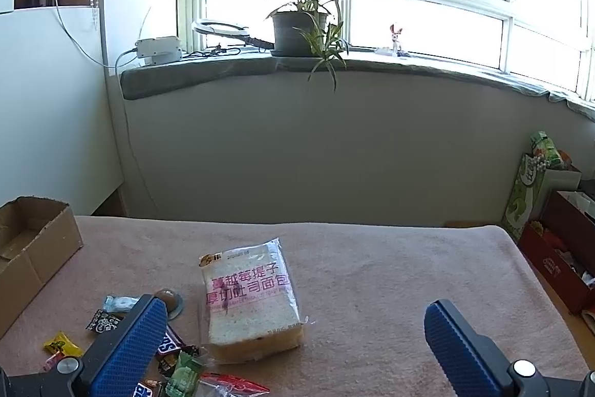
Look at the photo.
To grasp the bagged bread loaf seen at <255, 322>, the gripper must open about 7.5 cm.
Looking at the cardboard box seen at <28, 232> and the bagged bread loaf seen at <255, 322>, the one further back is the cardboard box.
